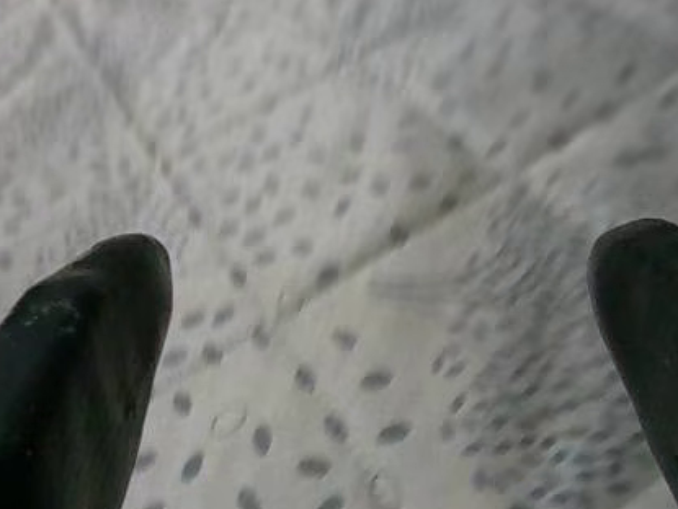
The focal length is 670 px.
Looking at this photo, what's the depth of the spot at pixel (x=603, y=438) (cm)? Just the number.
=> 16.9
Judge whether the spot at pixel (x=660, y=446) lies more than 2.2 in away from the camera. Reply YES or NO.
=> YES
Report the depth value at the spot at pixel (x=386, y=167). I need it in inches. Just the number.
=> 9.8
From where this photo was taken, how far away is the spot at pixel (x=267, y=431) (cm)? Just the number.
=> 19.2
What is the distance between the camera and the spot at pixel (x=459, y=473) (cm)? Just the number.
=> 17.3
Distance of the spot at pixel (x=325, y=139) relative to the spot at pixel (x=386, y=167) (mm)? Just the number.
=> 32
